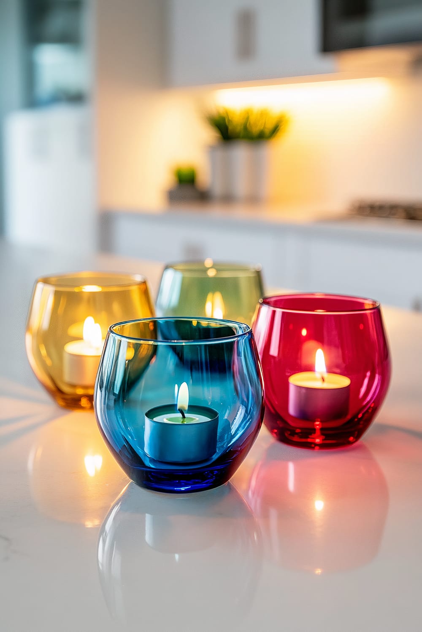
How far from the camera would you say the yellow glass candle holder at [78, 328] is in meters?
0.74 metres

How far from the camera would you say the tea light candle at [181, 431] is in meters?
0.58 metres

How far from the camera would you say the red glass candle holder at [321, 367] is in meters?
0.67 metres

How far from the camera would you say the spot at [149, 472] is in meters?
0.60 metres

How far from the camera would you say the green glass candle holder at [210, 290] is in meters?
0.81 metres

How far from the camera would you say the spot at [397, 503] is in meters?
0.60 metres

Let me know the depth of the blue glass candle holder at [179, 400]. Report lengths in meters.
0.59 metres

